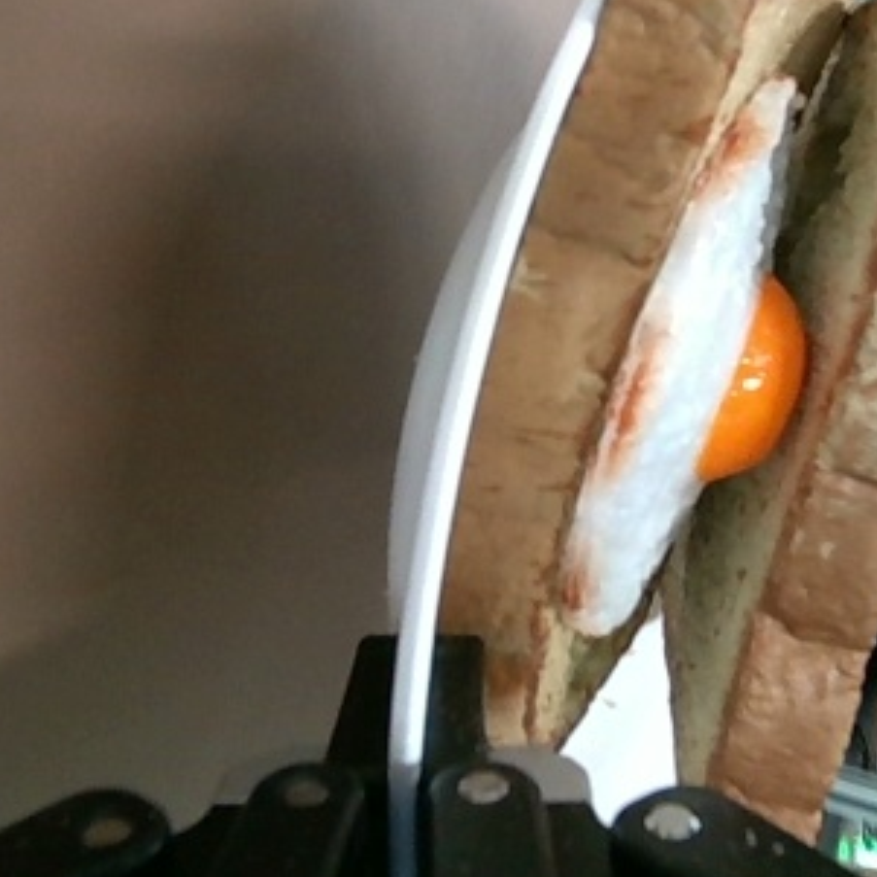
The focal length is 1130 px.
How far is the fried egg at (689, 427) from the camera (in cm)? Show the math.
Actual size ~ 7.2 cm
Edges: (613, 631), (785, 172)
Apparent size = sqrt((785 - 613)**2 + (631 - 172)**2) = 490 px
Distance = focal length * actual size / apparent size = 1130 * 7.2 / 490 = 16.6 cm
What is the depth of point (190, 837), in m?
0.118
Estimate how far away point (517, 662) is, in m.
0.147
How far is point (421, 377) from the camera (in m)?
0.150
